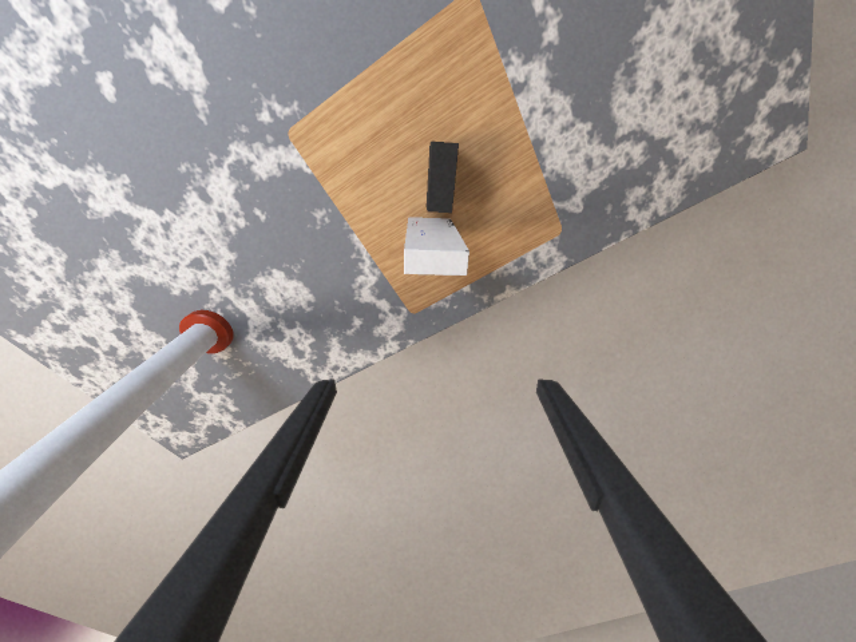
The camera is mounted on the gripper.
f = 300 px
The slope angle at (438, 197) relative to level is 0°.
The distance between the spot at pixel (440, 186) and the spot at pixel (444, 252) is 15.9 cm.
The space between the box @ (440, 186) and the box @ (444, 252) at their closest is 1.8 cm.
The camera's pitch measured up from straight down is 28°.
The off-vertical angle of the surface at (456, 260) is 90°.
